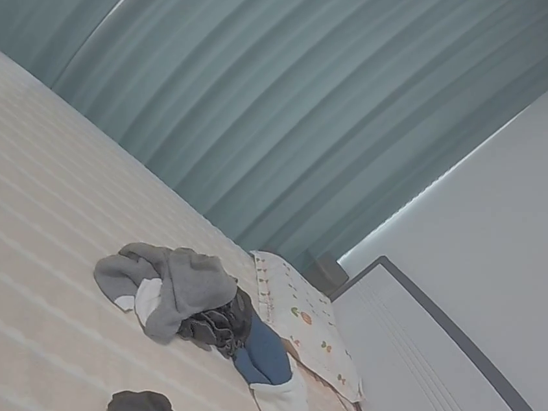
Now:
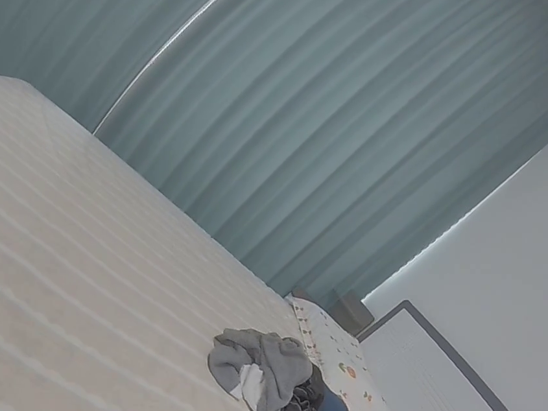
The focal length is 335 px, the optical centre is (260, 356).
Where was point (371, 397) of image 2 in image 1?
[330, 348]
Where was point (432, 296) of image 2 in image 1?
[412, 252]
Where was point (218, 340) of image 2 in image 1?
[120, 253]
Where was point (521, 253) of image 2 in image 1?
[507, 201]
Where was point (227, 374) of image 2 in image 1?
[118, 285]
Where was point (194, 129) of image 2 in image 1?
[154, 79]
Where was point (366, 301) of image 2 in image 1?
[342, 261]
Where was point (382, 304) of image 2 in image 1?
[359, 262]
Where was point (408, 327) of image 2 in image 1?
[383, 282]
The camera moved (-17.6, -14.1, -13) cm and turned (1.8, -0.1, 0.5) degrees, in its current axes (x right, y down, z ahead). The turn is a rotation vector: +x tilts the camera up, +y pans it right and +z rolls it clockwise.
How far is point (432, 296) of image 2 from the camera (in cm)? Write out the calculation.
In image 1: (412, 252)
Lens distortion: too large to triangulate
Estimated depth ≈ 156.9 cm
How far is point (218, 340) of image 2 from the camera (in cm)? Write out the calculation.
In image 1: (120, 253)
Lens distortion: too large to triangulate
Estimated depth ≈ 74.5 cm
